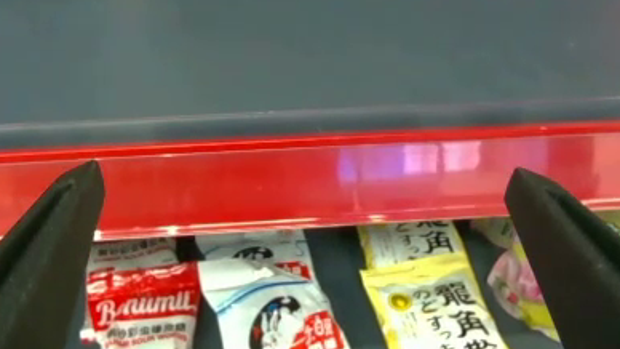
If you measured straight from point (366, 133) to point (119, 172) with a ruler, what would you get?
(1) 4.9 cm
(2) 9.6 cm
(2) 9.6 cm
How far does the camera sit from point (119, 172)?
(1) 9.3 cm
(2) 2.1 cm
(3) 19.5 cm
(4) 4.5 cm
(3) 19.5 cm
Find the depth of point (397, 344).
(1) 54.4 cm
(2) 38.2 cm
(1) 54.4 cm
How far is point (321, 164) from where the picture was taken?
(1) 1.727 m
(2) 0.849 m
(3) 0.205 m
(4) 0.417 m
(3) 0.205 m
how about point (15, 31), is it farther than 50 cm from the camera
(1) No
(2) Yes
(1) No
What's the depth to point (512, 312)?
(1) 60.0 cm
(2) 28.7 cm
(1) 60.0 cm
